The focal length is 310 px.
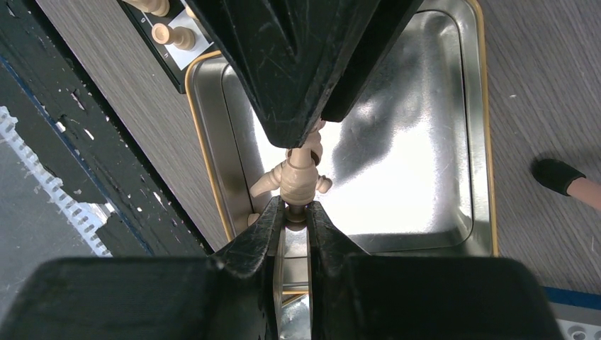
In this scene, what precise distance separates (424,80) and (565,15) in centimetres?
9.1

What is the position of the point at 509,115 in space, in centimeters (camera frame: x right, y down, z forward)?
(15.0, -4.0, 21.9)

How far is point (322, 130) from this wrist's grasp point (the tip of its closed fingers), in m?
0.113

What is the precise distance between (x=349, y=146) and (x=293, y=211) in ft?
0.407

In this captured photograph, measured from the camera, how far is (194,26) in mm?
234

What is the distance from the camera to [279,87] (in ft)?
0.297

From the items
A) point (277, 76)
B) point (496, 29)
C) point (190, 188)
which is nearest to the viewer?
point (277, 76)

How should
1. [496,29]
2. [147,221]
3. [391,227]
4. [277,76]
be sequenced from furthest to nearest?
[147,221] → [391,227] → [496,29] → [277,76]

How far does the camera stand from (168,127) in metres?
0.282

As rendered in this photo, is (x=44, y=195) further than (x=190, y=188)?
Yes

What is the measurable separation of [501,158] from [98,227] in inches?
15.55

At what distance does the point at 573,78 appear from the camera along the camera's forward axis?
0.669ft

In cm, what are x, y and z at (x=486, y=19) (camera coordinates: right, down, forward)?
(12.5, -10.3, 20.6)

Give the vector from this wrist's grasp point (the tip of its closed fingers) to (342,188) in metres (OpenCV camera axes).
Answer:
(0.037, -0.002, 0.110)

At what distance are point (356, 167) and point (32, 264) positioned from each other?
0.412m

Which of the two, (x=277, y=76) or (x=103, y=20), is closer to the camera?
(x=277, y=76)

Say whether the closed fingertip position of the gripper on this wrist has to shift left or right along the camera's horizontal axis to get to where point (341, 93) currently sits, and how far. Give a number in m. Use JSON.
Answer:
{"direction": "right", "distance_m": 0.018}

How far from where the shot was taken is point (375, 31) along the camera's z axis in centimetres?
9.4

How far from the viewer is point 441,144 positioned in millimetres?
232

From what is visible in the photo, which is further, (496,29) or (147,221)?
(147,221)

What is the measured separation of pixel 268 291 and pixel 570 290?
0.945 ft

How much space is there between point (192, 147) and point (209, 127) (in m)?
0.066

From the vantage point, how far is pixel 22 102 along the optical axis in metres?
0.306

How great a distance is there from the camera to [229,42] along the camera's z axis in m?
0.087

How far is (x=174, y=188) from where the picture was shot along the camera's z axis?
30.0cm

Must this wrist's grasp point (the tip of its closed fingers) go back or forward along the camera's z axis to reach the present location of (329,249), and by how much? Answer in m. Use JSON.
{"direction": "back", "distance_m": 0.065}

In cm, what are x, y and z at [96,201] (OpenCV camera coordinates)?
(-21.7, 3.2, 32.1)
